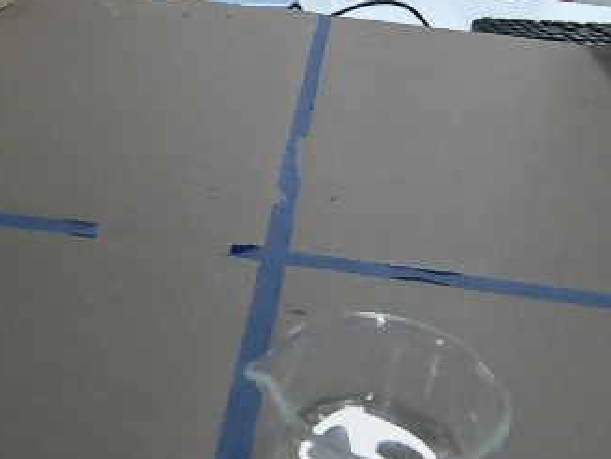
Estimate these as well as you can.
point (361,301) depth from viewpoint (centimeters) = 32
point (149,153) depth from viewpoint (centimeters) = 42
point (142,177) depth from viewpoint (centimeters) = 39
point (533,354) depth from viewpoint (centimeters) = 31
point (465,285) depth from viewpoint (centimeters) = 34
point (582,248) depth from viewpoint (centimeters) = 38
